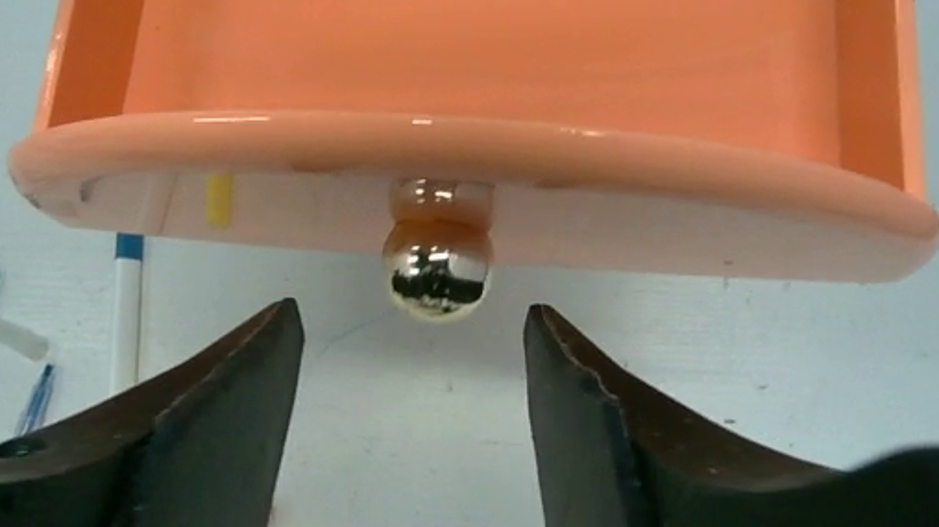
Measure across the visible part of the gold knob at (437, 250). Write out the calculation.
Real size ≈ 2.2 cm
Edges: (383, 246), (492, 255)
Apparent size = √((492 − 383)² + (255 − 246)²) = 109 px
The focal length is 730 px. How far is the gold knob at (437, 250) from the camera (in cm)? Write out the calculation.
Depth = focal length × real size ÷ apparent size = 730 × 2.2 ÷ 109 = 14.7 cm
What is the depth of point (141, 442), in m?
0.08
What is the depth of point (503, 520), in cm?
32.8
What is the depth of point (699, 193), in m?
0.11
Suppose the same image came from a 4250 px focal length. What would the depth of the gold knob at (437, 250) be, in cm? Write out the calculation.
Depth = focal length × real size ÷ apparent size = 4250 × 2.2 ÷ 109 = 85.8 cm
